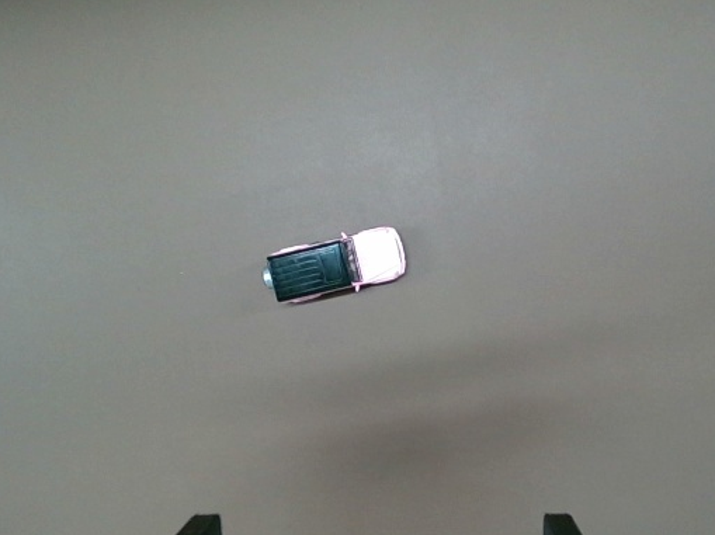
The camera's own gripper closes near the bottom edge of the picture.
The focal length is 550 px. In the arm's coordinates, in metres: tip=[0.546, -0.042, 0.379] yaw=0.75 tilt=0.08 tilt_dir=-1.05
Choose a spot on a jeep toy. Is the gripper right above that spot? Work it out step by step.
Jeep toy: pixel (335, 266)
Where the gripper would land: (415, 318)
Gap right in the image ≈ -0.074 m
Gap up in the image ≈ 0.055 m
Image right, in the arm's axes = (cos(yaw), sin(yaw)) = (cos(0.75), sin(0.75)) = (0.732, 0.682)
Image up, in the arm's axes = (-sin(yaw), cos(yaw)) = (-0.682, 0.732)
Move = gap right · image right + gap up · image up = -0.074 · (0.732, 0.682) + 0.055 · (-0.682, 0.732) = (-0.092, -0.010) m
New position = tip + move = (0.546, -0.042) + (-0.092, -0.010) = (0.454, -0.052) m
Length of the move = √((-0.092)² + (-0.010)²) = 0.093 m
Lined up (within 0.02 m)? 0.093 ≥ 0.02, so no
